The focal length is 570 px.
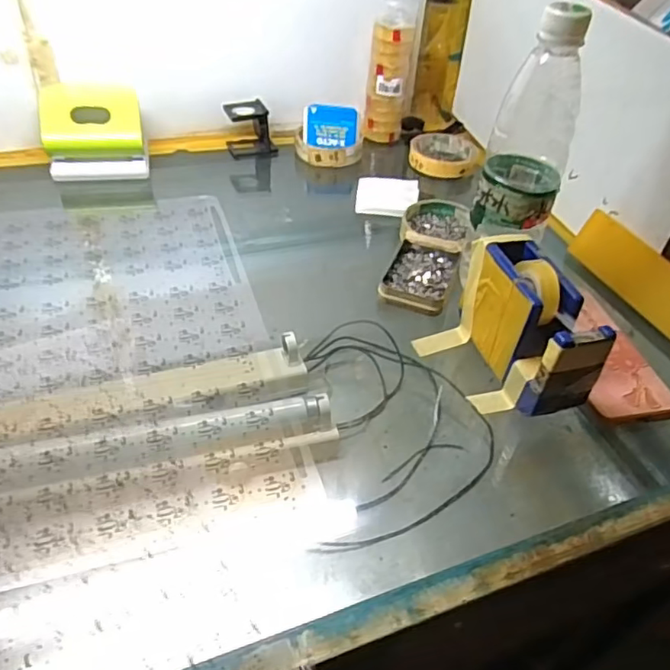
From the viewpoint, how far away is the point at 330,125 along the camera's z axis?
731mm

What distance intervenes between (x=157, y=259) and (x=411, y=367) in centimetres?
31.9

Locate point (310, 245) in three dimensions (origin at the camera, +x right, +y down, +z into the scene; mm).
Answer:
(-34, -130, 876)

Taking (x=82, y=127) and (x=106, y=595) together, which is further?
(x=82, y=127)

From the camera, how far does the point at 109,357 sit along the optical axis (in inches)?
17.57

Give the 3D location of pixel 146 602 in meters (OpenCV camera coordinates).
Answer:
(-0.099, 0.141, 0.290)

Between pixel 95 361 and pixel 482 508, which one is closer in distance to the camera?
pixel 95 361

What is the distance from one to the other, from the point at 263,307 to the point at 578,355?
56.6 cm

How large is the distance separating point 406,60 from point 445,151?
0.388 ft

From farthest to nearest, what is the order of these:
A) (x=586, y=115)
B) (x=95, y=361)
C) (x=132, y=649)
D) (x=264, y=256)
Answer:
(x=264, y=256) → (x=586, y=115) → (x=95, y=361) → (x=132, y=649)

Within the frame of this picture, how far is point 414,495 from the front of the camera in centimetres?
56.1

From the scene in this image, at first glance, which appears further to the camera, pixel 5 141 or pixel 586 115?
pixel 5 141

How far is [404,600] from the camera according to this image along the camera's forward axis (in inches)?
12.26

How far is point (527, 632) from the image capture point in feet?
3.129

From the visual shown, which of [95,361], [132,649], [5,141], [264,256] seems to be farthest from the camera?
[264,256]

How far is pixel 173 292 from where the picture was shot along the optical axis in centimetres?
51.5

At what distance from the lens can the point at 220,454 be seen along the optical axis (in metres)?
0.381

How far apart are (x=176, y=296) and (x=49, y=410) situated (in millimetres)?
150

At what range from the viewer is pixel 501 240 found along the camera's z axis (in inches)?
17.87

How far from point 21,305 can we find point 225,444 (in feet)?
0.759

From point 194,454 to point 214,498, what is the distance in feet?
0.126

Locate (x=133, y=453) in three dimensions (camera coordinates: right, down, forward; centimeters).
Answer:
(-13.3, 8.0, 37.8)

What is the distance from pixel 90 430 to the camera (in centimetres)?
39.2
